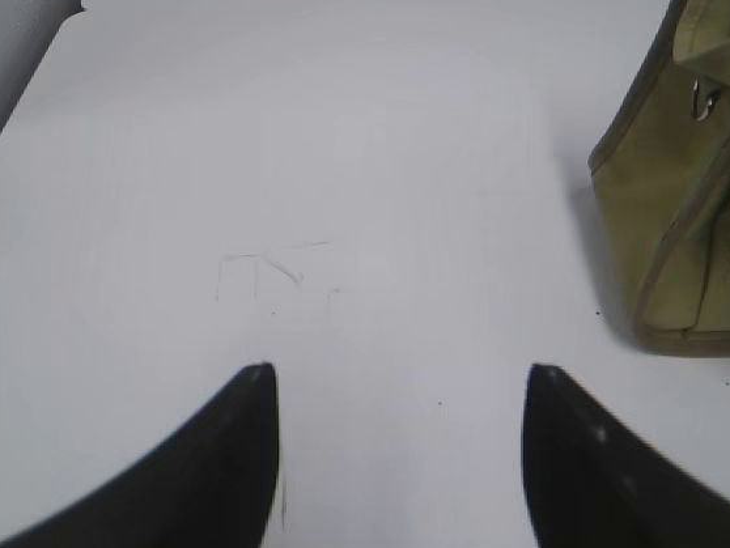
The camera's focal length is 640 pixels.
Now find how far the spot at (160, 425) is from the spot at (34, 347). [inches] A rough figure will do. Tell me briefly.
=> As the crow flies, the spot at (34, 347) to the spot at (160, 425) is 4 inches.
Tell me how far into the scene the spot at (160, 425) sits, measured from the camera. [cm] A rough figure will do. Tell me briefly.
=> Relative to the camera, the spot at (160, 425) sits at a depth of 32 centimetres.
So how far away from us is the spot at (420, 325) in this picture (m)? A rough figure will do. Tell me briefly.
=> The distance from the camera to the spot at (420, 325) is 0.36 metres.
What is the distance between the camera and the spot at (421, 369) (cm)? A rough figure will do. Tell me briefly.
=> Measured from the camera, the spot at (421, 369) is 34 centimetres away.
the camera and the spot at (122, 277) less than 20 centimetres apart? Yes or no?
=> no
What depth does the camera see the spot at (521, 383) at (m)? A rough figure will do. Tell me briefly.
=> The distance between the lens and the spot at (521, 383) is 0.33 metres.
